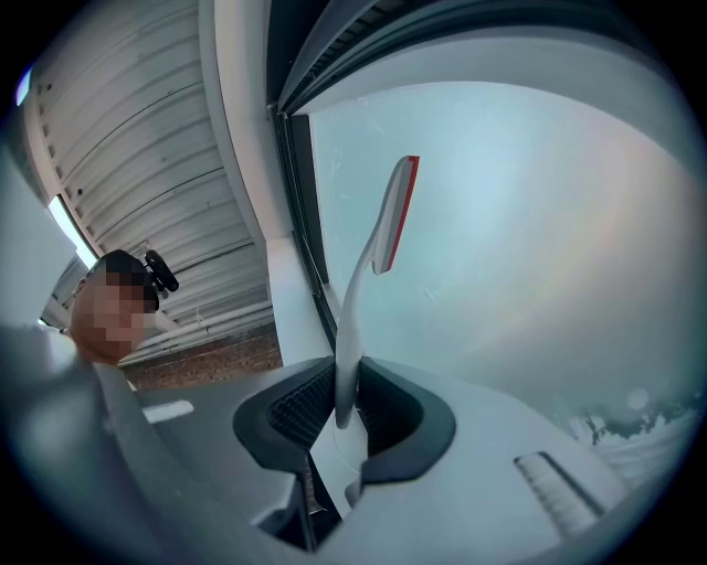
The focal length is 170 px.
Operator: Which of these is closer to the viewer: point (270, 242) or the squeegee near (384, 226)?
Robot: The squeegee near (384, 226).
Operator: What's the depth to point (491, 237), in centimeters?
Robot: About 9.6 centimeters.
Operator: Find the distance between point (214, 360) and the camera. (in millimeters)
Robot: About 1480 millimeters.
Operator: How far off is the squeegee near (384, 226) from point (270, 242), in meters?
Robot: About 1.359 meters.
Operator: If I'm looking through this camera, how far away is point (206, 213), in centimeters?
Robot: About 106.5 centimeters.
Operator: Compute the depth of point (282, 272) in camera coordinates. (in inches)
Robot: About 41.4 inches.
